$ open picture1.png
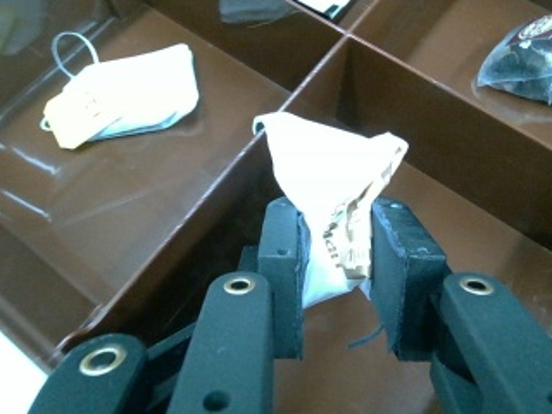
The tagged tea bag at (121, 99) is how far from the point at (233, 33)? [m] 0.057 m
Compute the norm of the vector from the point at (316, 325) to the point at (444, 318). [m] 0.077 m
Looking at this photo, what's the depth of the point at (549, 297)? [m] 0.137 m
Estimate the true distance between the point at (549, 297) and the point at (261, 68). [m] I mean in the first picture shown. 0.154 m
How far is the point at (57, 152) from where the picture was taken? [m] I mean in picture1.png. 0.166 m
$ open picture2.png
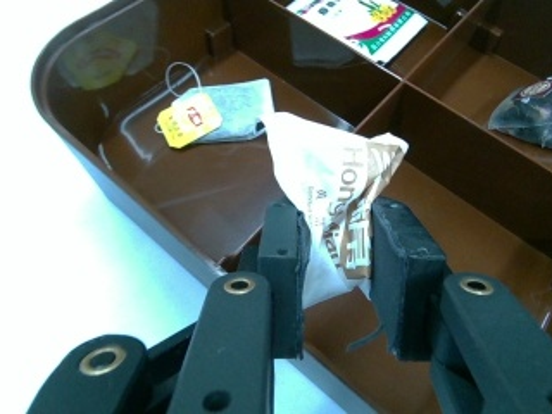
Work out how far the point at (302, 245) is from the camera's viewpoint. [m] 0.087 m
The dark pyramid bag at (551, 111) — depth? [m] 0.200 m
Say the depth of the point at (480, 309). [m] 0.061 m
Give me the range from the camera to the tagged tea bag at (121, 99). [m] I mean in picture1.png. 0.166 m
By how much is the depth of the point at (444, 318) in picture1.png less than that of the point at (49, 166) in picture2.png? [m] 0.143 m
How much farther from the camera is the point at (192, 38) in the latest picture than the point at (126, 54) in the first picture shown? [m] 0.042 m
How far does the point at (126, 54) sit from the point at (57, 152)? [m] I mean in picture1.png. 0.057 m
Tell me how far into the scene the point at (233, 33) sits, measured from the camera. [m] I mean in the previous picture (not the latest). 0.167 m
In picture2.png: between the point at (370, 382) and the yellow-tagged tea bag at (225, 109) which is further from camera the yellow-tagged tea bag at (225, 109)
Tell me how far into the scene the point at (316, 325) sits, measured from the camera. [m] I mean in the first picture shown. 0.139 m
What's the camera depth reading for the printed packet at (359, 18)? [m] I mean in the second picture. 0.252 m
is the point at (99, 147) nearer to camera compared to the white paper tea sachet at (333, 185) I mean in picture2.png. no
